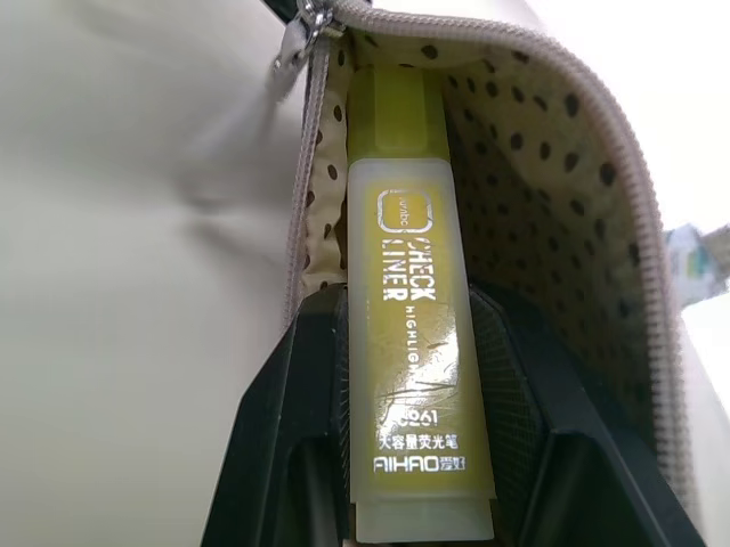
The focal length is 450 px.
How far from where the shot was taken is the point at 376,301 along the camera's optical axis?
8.4 centimetres

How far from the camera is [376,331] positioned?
8.1 centimetres

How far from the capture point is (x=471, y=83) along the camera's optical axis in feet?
0.297

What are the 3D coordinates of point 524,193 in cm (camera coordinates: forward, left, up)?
(9.3, -3.4, 1.6)

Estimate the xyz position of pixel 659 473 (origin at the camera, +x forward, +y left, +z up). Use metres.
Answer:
(0.054, -0.037, -0.025)

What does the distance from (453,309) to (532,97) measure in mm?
40

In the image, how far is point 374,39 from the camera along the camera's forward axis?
0.314ft

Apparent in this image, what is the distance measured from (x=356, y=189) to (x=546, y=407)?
59 mm

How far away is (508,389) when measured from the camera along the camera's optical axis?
0.066 meters

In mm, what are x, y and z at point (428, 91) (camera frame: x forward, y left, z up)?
(100, -15, 40)

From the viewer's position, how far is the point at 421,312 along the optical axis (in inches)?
3.21

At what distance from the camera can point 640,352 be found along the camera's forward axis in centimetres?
7.3

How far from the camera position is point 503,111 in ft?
0.284

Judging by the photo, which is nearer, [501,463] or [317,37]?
[501,463]

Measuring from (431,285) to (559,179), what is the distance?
30 millimetres

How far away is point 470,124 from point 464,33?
0.020 meters

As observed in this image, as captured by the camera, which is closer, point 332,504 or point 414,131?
point 332,504

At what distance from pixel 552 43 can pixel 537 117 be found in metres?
0.012

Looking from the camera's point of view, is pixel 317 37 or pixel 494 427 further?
pixel 317 37

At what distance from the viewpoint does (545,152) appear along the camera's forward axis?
0.265ft

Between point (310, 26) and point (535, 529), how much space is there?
0.104 metres
